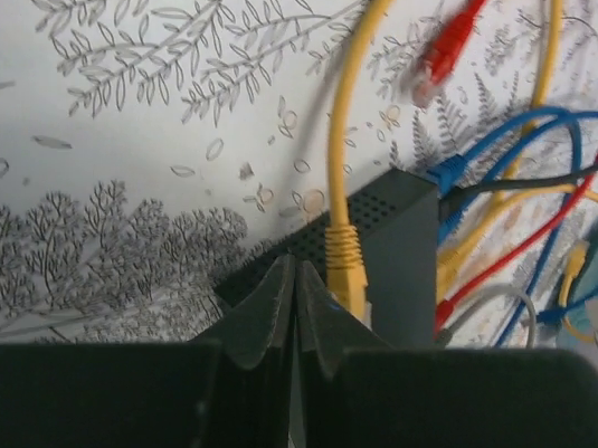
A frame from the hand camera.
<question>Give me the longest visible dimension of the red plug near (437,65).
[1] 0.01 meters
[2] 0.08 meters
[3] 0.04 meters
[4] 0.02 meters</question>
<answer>3</answer>
